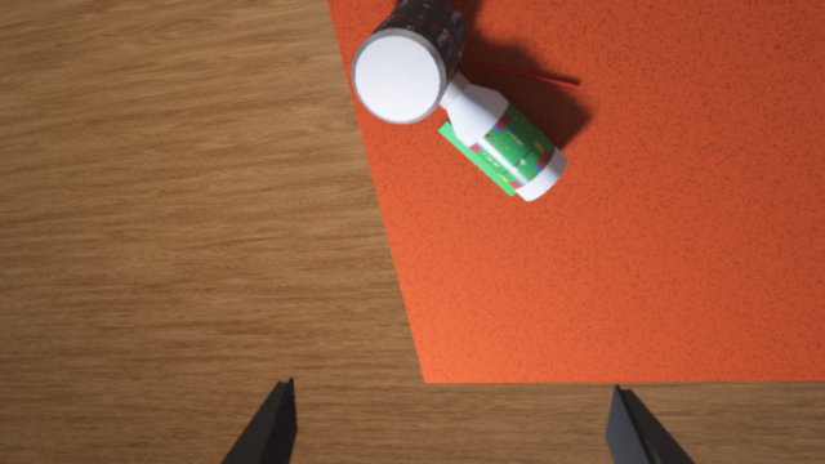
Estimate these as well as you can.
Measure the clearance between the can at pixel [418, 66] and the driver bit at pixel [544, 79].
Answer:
1.7 cm
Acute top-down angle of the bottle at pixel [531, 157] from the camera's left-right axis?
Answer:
41 deg
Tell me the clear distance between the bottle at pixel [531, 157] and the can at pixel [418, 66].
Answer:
0.4 cm
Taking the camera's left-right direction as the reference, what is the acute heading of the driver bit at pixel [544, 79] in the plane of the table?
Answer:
10 deg
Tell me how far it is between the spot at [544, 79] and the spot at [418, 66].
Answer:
15.1 cm
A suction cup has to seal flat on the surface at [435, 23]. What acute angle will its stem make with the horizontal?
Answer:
0 deg
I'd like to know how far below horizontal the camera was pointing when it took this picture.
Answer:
56 deg
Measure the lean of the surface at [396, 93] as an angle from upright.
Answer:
90 deg
